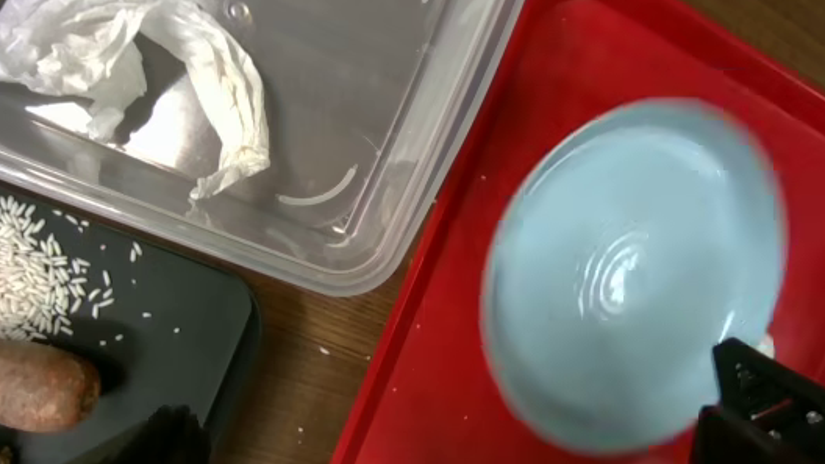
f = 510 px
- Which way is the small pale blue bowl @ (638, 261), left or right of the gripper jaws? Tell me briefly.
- To center on the small pale blue bowl @ (638, 261), the arm must translate right.
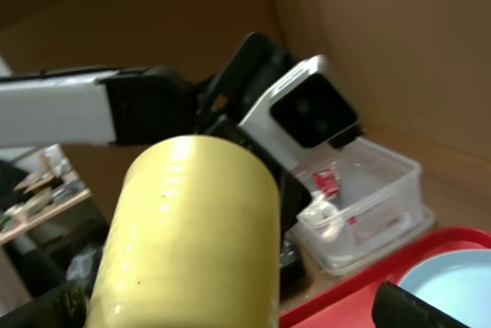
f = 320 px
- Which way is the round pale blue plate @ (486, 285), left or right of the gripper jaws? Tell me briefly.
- To center on the round pale blue plate @ (486, 285), the arm must translate right.
